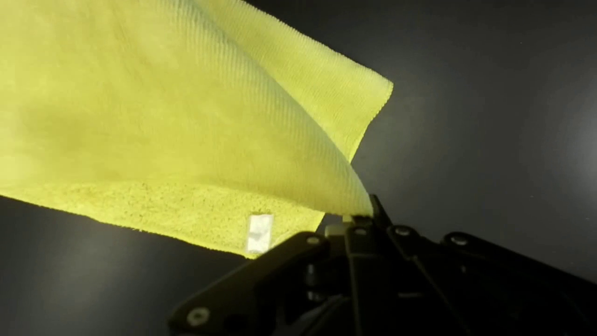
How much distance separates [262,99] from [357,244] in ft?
0.267

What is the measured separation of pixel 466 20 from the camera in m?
0.225

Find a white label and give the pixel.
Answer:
(259,234)

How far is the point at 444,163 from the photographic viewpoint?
0.900 ft

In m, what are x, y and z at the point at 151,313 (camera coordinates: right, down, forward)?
(-0.128, 0.123, 0.294)

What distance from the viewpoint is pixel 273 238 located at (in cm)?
22.9

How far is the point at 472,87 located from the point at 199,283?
26.3 centimetres

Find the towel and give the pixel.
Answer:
(154, 116)

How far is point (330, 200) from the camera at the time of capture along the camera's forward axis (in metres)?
0.162

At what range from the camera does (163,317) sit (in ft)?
0.975

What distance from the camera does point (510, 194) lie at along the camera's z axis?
0.302m

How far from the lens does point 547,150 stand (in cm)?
28.8

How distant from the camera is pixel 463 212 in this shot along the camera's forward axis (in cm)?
30.1

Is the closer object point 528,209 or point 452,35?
point 452,35

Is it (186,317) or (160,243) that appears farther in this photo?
(160,243)

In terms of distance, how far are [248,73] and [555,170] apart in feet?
0.943

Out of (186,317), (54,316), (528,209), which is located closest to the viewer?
(186,317)

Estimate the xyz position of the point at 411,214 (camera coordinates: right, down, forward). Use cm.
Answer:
(9.5, 3.9, 29.2)

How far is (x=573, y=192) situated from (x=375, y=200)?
264 millimetres
